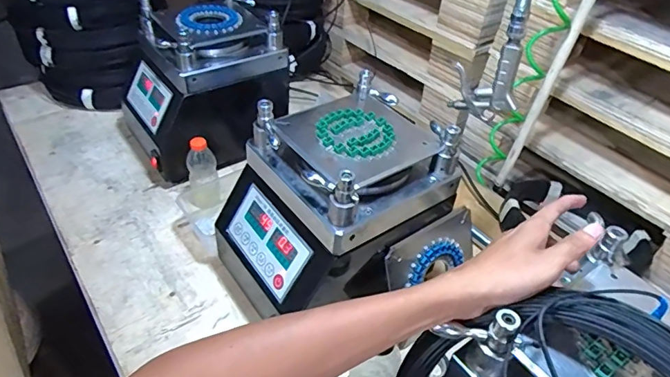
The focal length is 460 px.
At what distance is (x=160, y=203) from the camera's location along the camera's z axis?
0.878 metres

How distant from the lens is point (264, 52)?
87.2 cm

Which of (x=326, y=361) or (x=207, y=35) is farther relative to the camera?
(x=207, y=35)

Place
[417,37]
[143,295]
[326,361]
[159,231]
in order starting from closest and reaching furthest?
[326,361] → [143,295] → [159,231] → [417,37]

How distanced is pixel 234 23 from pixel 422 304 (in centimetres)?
68.8

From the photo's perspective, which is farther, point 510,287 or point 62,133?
point 62,133

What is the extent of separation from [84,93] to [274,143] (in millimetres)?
699

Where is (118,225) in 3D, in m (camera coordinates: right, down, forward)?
(-0.394, 0.068, 0.837)

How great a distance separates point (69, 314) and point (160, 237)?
1032mm

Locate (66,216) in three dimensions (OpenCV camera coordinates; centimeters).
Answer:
(-49.2, 5.1, 84.0)

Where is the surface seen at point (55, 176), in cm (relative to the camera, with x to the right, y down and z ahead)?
(-55.9, -2.5, 91.9)

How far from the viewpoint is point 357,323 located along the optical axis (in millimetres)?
366

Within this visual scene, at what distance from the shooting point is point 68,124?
1.048 m

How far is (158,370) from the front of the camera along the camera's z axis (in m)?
0.332

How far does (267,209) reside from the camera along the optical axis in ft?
2.109

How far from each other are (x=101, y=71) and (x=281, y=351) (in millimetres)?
912

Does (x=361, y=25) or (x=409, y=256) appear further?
(x=361, y=25)

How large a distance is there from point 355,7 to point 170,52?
704 mm

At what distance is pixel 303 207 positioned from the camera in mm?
573

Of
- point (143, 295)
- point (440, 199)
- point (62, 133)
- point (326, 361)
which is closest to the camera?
point (326, 361)

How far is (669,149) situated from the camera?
77.1 cm

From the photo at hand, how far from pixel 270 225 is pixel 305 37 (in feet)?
2.333

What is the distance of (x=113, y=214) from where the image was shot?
2.796 feet
